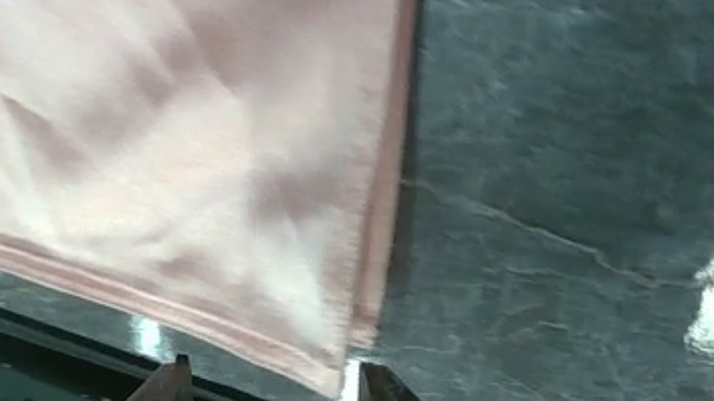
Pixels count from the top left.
Q: Sighting down the gripper, is the cloth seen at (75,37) within 0.9 inches of that line? Answer in JSON.
A: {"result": false}
Q: If I'm looking through this camera, how far away is the cloth? Give it in inches. Answer in JSON.
A: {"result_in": 7.5}
